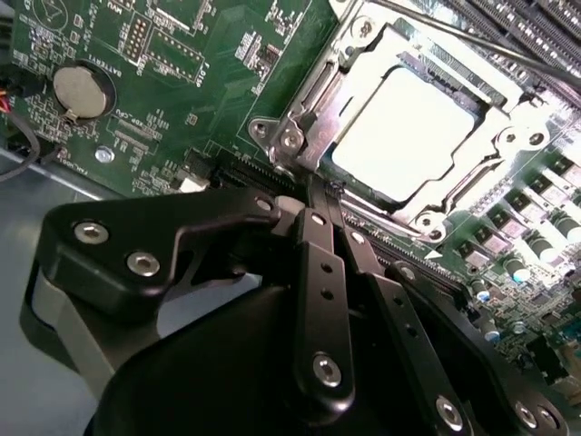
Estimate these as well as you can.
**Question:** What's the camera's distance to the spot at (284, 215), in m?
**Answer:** 0.123m

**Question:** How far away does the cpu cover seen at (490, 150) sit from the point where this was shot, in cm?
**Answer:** 14.2cm

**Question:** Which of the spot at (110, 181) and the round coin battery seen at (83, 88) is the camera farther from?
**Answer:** The spot at (110, 181)

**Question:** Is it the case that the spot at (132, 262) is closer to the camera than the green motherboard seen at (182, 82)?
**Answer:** Yes

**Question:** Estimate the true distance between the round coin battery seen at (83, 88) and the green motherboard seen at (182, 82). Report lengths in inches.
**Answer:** 1.5in

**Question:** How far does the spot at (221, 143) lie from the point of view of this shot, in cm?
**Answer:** 15.0cm

